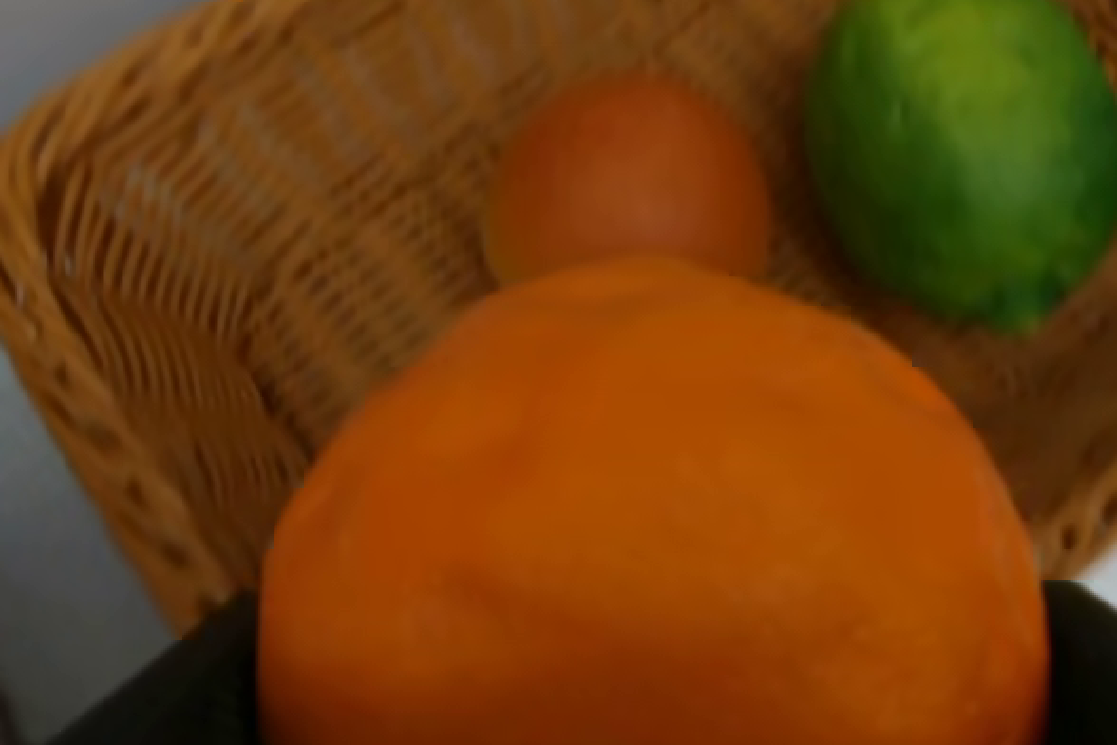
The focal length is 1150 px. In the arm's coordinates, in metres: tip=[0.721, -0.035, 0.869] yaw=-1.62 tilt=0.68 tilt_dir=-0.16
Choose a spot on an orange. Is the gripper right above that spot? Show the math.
Orange: at (646, 529)
Where the gripper would land: (647, 626)
Gap right in the image ≈ -0.004 m
Gap up in the image ≈ 0.006 m
Image right, in the arm's axes = (cos(yaw), sin(yaw)) = (cos(-1.62), sin(-1.62)) = (-0.049, -0.999)
Image up, in the arm's axes = (-sin(yaw), cos(yaw)) = (0.999, -0.049)
Move = gap right × image right + gap up × image up = -0.004 × (-0.049, -0.999) + 0.006 × (0.999, -0.049) = (0.006, 0.004) m
Target = tip + move = (0.721, -0.035) + (0.006, 0.004) = (0.727, -0.031) m
Length of the move = √(0.006² + 0.004²) = 0.007 m
Lined up (within 0.02 m)? 0.007 < 0.02, so yes
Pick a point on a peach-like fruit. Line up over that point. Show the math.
Peach-like fruit: at (627, 179)
Where the gripper would land: (647, 626)
Gap right in the image ≈ 0.008 m
Gap up in the image ≈ 0.090 m
Image right, in the arm's axes = (cos(yaw), sin(yaw)) = (cos(-1.62), sin(-1.62)) = (-0.049, -0.999)
Image up, in the arm's axes = (-sin(yaw), cos(yaw)) = (0.999, -0.049)
Move = gap right × image right + gap up × image up = 0.008 × (-0.049, -0.999) + 0.090 × (0.999, -0.049) = (0.090, -0.012) m
Target = tip + move = (0.721, -0.035) + (0.090, -0.012) = (0.811, -0.047) m
Length of the move = √(0.090² + (-0.012)²) = 0.091 m
Already lined up (within 0.02 m)? 0.091 ≥ 0.02, so no
